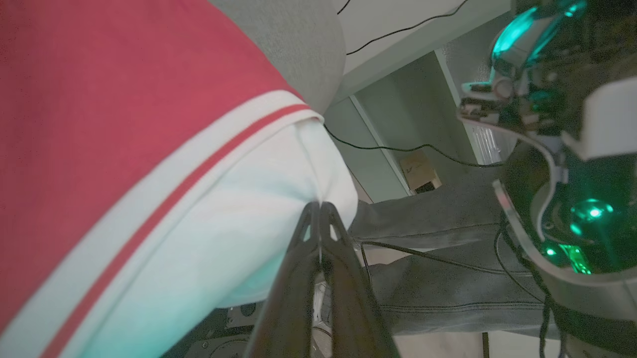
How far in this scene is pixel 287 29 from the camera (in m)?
0.257

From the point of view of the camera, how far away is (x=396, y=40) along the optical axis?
580 mm

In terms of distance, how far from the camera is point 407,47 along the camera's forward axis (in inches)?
22.01

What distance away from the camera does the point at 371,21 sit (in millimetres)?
698

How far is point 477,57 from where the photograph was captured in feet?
2.212

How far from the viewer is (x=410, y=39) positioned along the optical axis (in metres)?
0.554

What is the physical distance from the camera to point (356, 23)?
2.331 feet

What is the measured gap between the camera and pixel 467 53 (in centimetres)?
66.5
